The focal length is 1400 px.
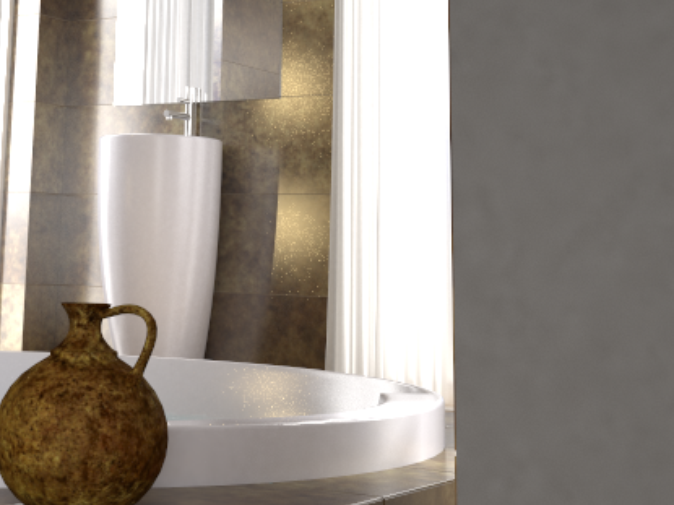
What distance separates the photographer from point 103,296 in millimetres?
5603

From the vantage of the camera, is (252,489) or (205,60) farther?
(205,60)

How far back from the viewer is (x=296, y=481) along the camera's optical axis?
234cm

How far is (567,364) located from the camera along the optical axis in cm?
75

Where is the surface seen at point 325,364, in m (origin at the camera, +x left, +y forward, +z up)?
(0.05, 5.09, -0.37)

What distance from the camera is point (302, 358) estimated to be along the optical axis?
5.19 meters

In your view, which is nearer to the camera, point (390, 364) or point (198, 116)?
point (390, 364)

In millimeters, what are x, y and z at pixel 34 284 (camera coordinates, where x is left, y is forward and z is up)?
(1185, 5585, -134)

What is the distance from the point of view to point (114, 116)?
221 inches

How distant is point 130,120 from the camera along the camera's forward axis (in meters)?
5.56

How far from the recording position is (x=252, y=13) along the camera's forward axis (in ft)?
17.4

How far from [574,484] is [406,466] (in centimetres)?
185

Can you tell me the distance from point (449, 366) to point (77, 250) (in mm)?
1646

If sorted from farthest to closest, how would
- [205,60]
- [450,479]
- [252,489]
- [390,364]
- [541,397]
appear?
[205,60], [390,364], [450,479], [252,489], [541,397]

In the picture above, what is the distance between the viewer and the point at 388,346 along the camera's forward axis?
4.98 m

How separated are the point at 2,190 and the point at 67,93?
18.9 inches

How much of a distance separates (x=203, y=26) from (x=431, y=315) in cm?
142

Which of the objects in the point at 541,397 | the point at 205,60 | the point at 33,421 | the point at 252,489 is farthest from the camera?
the point at 205,60

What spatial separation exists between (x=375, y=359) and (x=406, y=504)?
106 inches

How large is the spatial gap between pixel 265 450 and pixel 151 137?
2.84 m

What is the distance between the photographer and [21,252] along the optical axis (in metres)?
5.54

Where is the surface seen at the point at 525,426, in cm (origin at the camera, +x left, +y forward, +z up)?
(-9, 76, -8)

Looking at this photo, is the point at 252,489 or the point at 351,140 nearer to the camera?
the point at 252,489
